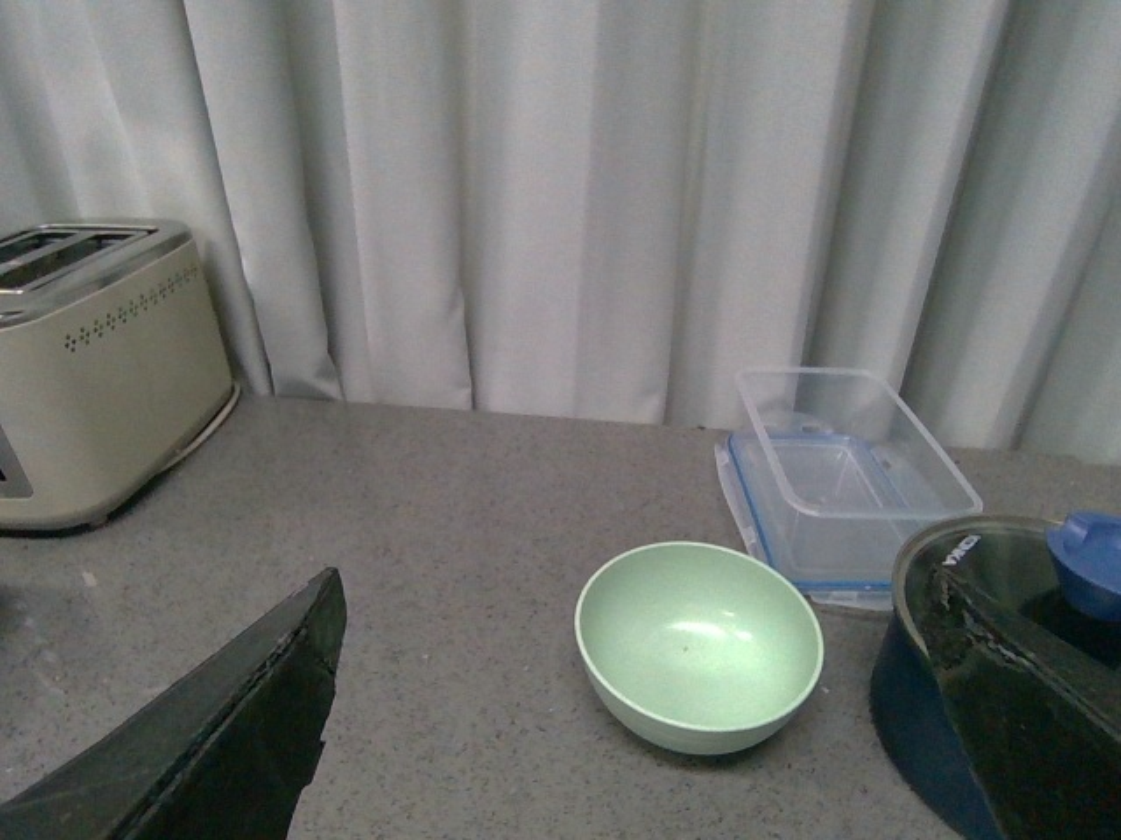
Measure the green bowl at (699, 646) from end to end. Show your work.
Physical size ≈ 13.3 cm
Opposite edges: (612, 560), (780, 728)
Apparent size = √((780 - 612)² + (728 - 560)²) = 238 px
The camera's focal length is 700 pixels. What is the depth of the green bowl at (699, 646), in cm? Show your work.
Depth = focal length × physical size / apparent size = 700 × 13.3 / 238 = 39.1 cm
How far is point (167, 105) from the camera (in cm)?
57.2
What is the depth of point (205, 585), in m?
0.492
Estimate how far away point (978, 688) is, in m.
0.087
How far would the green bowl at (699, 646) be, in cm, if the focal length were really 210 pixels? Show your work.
Depth = focal length × physical size / apparent size = 210 × 13.3 / 238 = 11.7 cm
